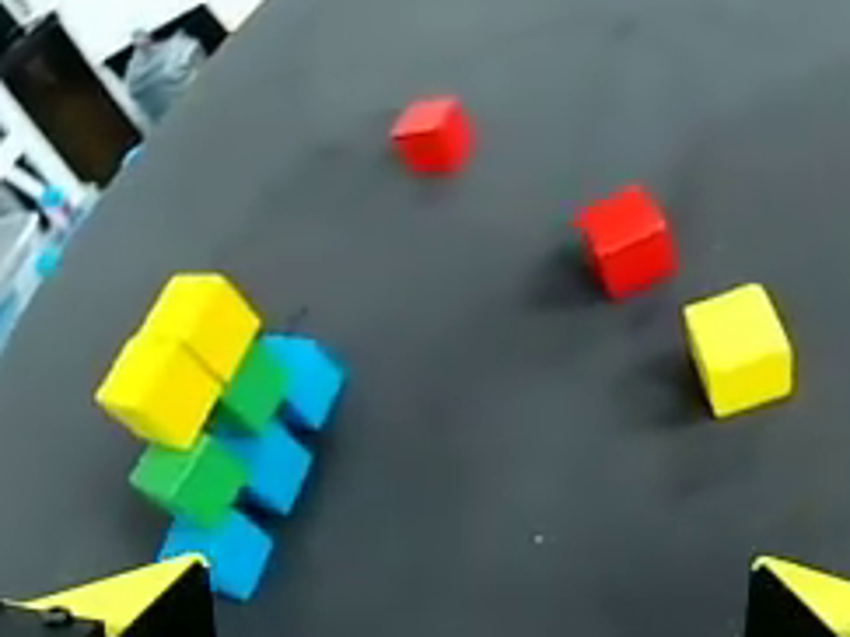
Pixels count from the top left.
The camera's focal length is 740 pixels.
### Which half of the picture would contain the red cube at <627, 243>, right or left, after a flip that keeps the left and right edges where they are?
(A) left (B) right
B

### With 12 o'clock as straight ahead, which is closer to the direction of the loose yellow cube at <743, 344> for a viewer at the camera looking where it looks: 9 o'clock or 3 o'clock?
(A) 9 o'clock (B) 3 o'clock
B

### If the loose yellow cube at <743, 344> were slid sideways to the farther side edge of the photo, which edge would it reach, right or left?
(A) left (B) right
A

